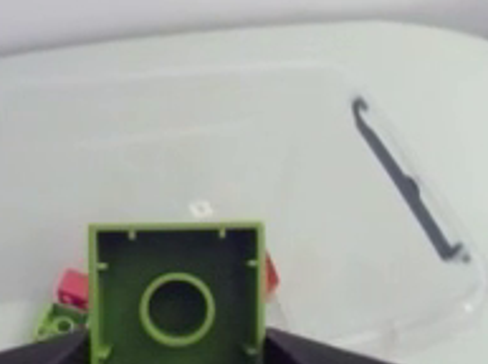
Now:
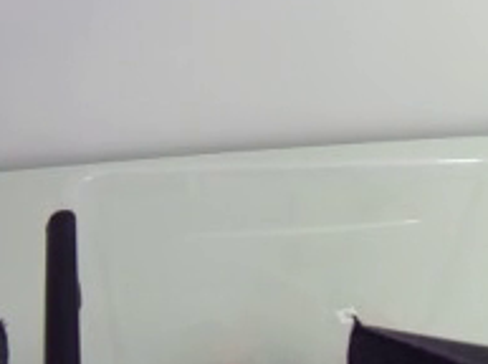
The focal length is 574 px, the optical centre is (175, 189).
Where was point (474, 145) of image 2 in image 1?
[358, 29]
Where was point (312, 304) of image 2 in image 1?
[144, 207]
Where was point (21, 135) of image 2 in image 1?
out of view
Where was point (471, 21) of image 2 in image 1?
out of view
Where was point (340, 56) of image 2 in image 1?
out of view
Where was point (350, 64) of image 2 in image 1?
out of view
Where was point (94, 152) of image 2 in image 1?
out of view
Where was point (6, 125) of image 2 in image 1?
out of view
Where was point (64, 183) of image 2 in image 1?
out of view
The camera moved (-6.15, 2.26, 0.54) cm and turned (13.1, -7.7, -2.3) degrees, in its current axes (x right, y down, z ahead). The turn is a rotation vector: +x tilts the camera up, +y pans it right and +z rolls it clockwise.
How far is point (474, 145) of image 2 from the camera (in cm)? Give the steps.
Same point in image 1: (358, 29)
Lens distortion: too large to triangulate
Estimated depth ≈ 72.0 cm
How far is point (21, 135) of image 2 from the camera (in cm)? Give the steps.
Same point in image 1: out of view, so can't triangulate
Estimated depth ≈ 60.4 cm
